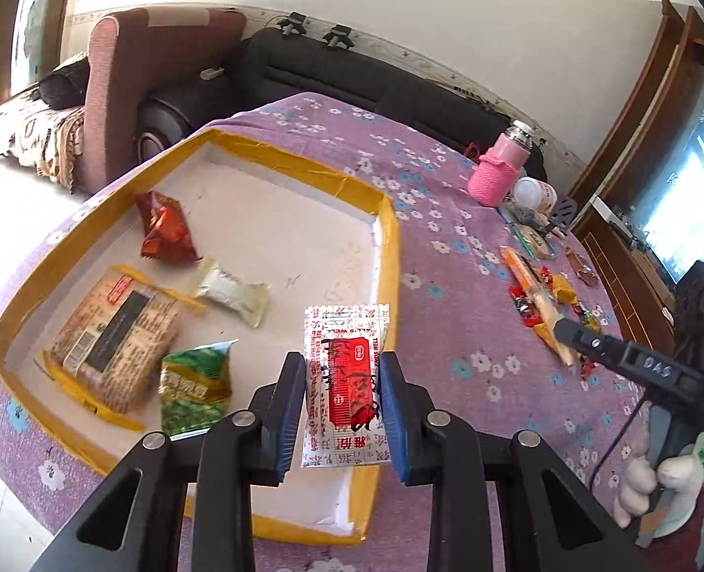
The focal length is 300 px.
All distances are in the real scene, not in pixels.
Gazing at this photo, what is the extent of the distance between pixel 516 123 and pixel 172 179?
1.840ft

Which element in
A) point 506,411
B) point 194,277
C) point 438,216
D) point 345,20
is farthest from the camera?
point 345,20

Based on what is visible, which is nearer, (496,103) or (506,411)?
(506,411)

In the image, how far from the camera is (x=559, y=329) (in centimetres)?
18.9

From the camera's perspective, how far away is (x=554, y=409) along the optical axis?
0.265m

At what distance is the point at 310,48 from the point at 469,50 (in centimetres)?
88.4

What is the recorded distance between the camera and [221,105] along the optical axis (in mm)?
1148

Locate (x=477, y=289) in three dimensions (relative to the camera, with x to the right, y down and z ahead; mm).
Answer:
(152, 5, 347)

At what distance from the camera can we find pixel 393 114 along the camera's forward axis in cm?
133.8

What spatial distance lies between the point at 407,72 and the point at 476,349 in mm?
1621

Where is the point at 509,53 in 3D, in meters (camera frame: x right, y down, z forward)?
(0.921, -1.319, 1.184)

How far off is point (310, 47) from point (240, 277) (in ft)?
5.145

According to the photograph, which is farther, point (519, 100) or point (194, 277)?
point (519, 100)

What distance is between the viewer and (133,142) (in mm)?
1012

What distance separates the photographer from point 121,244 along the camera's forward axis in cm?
18.9

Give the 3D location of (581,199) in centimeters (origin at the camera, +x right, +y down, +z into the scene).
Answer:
(138.5, -51.1, 139.4)

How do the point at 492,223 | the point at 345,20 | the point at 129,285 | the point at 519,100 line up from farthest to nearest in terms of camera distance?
the point at 519,100
the point at 345,20
the point at 492,223
the point at 129,285

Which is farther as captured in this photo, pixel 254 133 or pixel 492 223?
pixel 492 223

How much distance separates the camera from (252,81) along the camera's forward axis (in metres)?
1.241

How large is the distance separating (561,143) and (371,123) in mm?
1636

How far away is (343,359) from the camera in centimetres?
11.6

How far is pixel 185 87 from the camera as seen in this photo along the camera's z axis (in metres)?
1.009

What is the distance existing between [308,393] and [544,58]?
2.064m
